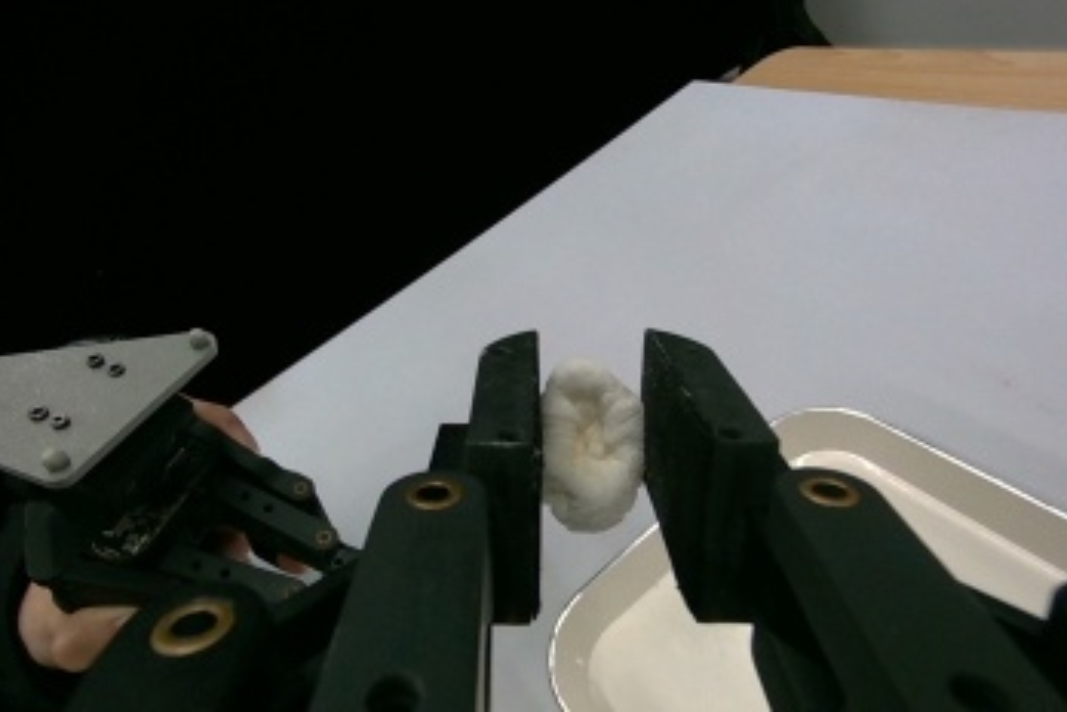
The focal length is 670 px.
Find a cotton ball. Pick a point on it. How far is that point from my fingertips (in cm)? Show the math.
Where the fingertips would meet: at (587, 394), depth ≈ 11.2 cm
Cotton ball: at (593, 412), depth ≈ 9.3 cm
Forward = object depth − fingertip depth = 9.3 − 11.2 = -1.9 cm
Right of the fingertips ≈ -0.1 cm
Down from the fingertips ≈ 0.1 cm
Distance = √(forward² + right² + down²) = √((-1.9)² + (-0.1)² + 0.1²) = 1.9 cm
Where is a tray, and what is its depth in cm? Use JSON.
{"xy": [639, 658], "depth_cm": 23.3}
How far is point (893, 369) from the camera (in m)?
0.278
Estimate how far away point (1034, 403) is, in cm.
24.0
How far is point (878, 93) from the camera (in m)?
0.487
